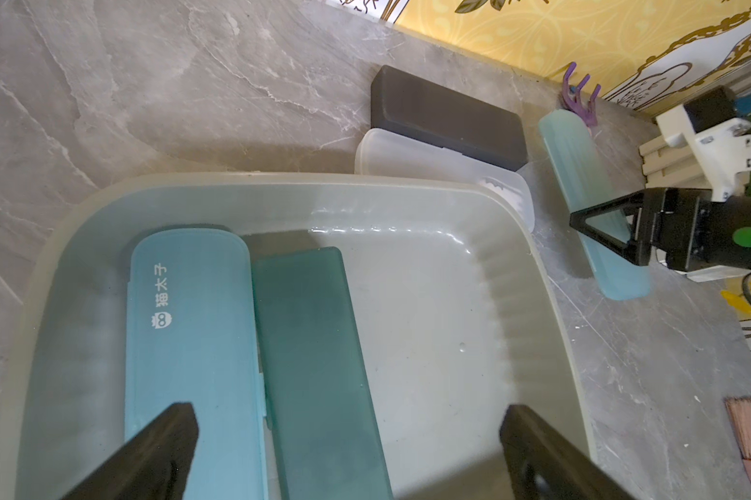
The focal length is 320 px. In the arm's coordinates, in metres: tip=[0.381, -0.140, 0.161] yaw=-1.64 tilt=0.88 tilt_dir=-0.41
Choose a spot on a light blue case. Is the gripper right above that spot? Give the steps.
Light blue case: pixel (190, 351)
Spot straight below the gripper: (267, 391)
Error right in the picture ≈ -0.049 m
Error up in the picture ≈ 0.023 m
Picture right, in the arm's axes = (cos(yaw), sin(yaw)) = (cos(-1.64), sin(-1.64)) = (-0.069, -0.998)
Picture up, in the arm's axes = (-sin(yaw), cos(yaw)) = (0.998, -0.069)
Move = error right × picture right + error up × picture up = -0.049 × (-0.069, -0.998) + 0.023 × (0.998, -0.069) = (0.026, 0.047) m
Goal = tip + move = (0.381, -0.140) + (0.026, 0.047) = (0.407, -0.093) m
Length of the move = √(0.026² + 0.047²) = 0.054 m
Lined up (within 0.02 m)? 0.054 ≥ 0.02, so no
